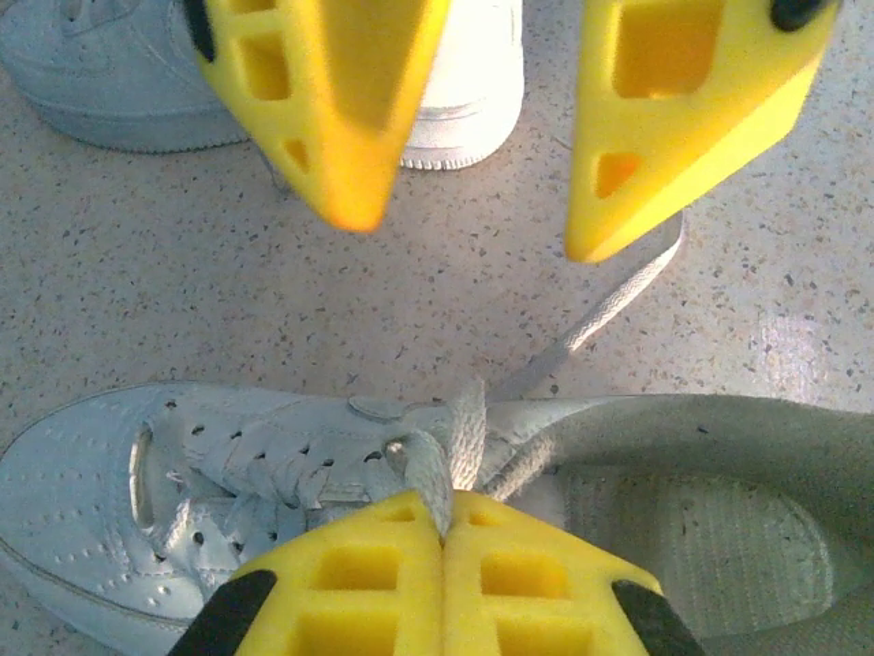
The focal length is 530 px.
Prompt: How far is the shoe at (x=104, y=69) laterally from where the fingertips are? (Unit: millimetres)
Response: left by 161

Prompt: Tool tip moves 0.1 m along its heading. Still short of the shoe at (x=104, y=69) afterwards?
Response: Yes.

